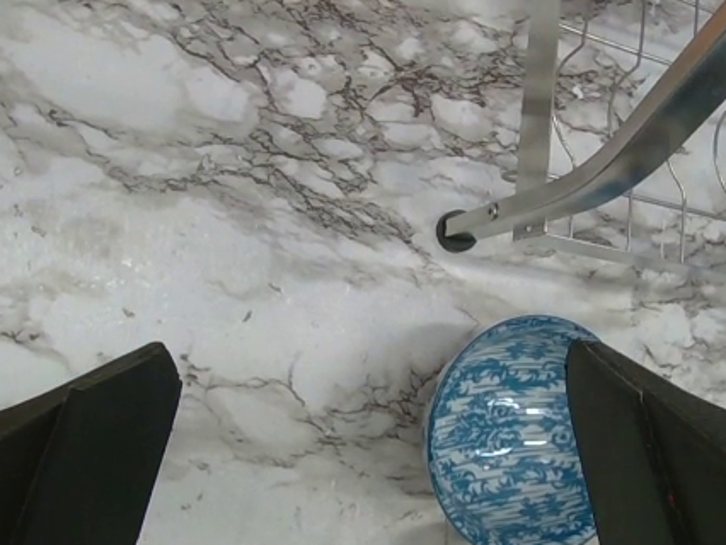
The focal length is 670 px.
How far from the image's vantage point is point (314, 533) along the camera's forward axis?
1.118 feet

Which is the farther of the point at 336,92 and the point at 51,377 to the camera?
the point at 336,92

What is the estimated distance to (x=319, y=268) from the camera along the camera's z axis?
35.1cm

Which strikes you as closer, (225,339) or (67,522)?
(67,522)

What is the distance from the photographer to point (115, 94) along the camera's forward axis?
0.326 metres

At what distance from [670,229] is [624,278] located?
0.163 feet

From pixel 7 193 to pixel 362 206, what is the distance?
16.8cm

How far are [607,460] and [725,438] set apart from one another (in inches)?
1.40

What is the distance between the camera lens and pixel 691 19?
0.437 meters

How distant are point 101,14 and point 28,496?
0.289 metres

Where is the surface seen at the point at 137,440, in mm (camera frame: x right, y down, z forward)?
(-44, 33, 132)

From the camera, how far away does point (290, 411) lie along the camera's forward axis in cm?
34.1

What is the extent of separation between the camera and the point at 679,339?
0.418 metres

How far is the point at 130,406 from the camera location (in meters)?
0.129

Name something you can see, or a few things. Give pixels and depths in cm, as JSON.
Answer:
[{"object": "flowered bowl", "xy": [508, 435], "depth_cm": 36.5}]

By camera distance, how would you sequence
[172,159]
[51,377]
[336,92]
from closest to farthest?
[51,377] < [172,159] < [336,92]

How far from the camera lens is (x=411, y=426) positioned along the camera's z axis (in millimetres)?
360

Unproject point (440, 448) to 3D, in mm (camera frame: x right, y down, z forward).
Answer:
(40, 91, 345)
